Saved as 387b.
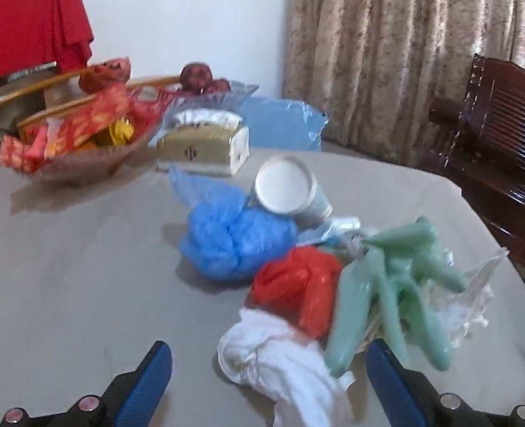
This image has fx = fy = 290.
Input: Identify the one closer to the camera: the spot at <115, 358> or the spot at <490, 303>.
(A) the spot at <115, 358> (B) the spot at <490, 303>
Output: (A) the spot at <115, 358>
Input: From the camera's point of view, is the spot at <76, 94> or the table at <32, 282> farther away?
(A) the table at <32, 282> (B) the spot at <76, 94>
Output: (B) the spot at <76, 94>
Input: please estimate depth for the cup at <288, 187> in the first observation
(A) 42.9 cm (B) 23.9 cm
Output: (B) 23.9 cm
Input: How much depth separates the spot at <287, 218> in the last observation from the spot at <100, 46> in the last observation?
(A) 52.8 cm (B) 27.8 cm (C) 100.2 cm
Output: (C) 100.2 cm
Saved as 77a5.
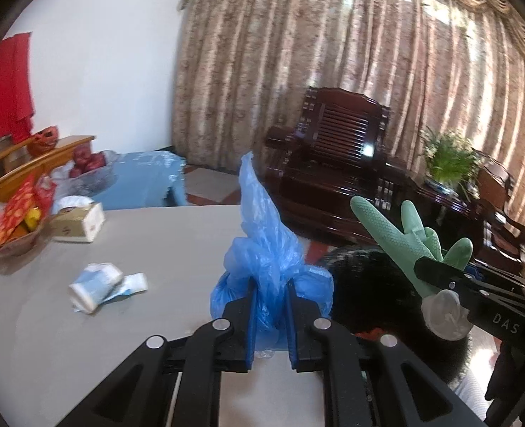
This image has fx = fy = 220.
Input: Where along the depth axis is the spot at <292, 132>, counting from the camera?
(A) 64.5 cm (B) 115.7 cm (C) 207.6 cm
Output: (B) 115.7 cm
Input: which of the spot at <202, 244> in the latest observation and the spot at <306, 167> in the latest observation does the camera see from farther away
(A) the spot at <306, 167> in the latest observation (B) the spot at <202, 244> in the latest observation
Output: (A) the spot at <306, 167> in the latest observation
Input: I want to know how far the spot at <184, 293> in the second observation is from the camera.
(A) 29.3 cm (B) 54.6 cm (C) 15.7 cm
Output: (A) 29.3 cm
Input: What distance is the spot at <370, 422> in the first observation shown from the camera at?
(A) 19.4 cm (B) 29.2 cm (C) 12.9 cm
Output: (C) 12.9 cm
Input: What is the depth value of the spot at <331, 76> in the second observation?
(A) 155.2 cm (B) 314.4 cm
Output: (A) 155.2 cm
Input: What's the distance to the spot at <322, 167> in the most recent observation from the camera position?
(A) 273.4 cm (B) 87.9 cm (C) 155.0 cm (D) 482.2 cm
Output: (C) 155.0 cm
